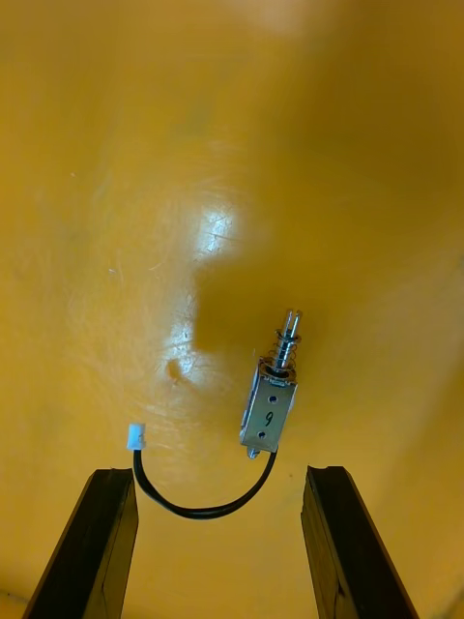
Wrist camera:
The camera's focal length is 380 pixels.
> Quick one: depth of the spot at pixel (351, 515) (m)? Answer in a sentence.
The spot at pixel (351, 515) is at a depth of 0.082 m.
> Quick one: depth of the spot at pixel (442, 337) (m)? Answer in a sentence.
The spot at pixel (442, 337) is at a depth of 0.134 m.
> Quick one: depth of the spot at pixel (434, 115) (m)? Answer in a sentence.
The spot at pixel (434, 115) is at a depth of 0.115 m.
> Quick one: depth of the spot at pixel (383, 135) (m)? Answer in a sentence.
The spot at pixel (383, 135) is at a depth of 0.118 m.
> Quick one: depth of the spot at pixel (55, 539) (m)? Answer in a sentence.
The spot at pixel (55, 539) is at a depth of 0.184 m.
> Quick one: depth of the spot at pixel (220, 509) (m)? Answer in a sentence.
The spot at pixel (220, 509) is at a depth of 0.167 m.
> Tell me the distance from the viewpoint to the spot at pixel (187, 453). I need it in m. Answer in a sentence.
Measured from the camera, the spot at pixel (187, 453) is 0.161 m away.
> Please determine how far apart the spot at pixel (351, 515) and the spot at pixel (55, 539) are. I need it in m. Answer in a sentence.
The distance of the spot at pixel (351, 515) from the spot at pixel (55, 539) is about 0.166 m.
